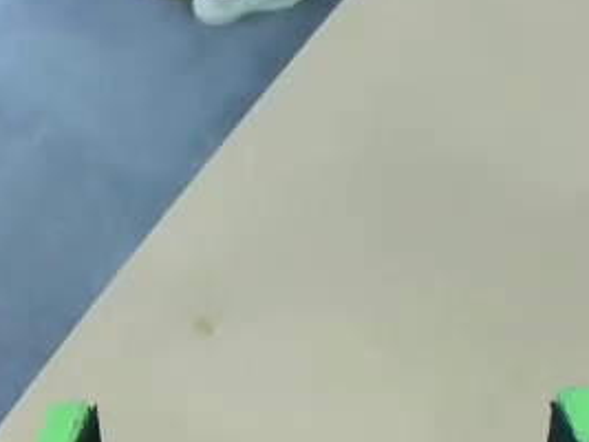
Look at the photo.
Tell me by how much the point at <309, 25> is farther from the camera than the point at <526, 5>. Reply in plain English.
The point at <309, 25> is 1067 mm farther back.
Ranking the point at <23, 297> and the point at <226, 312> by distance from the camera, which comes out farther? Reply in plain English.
The point at <23, 297> is the more distant one.
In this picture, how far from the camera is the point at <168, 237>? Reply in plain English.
Close to 774 mm.
